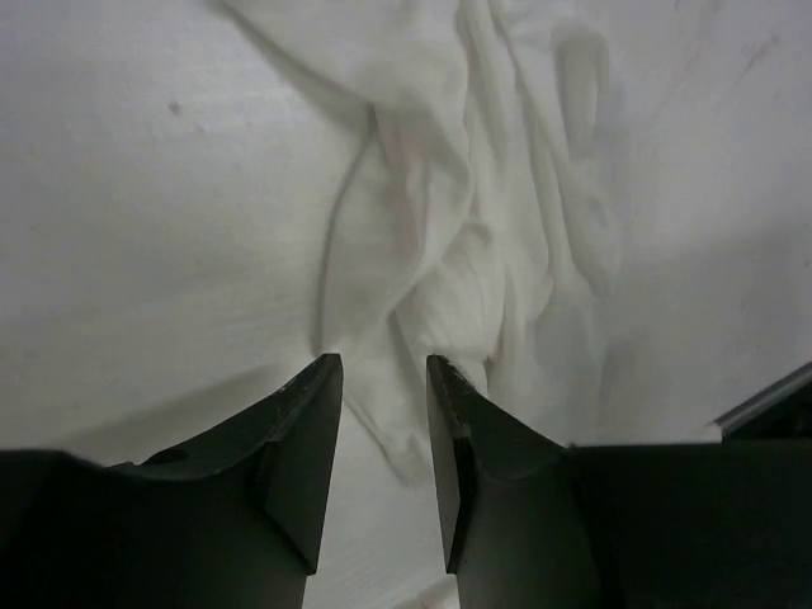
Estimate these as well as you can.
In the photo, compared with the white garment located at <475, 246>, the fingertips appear lower.
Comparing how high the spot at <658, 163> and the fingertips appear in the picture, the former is higher.
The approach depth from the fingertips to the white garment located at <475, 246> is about 0.07 m.
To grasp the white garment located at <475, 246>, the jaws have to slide right.
